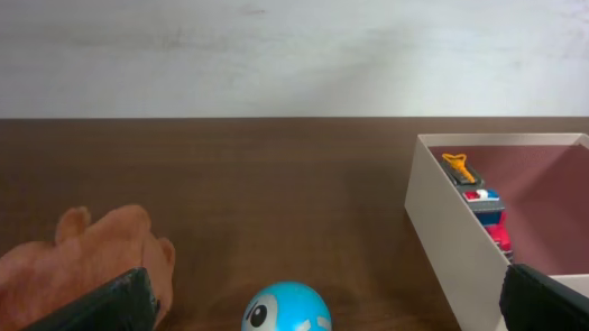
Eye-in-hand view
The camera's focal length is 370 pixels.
How far forward, along the gripper's axis, is the blue ball from the tips of the jaws (m)? Number only.
0.084
how much sideways and how much vertical for the gripper to target the blue ball
In m, please. Number only. Count left and down as positive.
(0.026, 0.111)
Is the brown plush further left than the gripper is?
Yes
Range to the brown plush (m)? Number only.
0.222
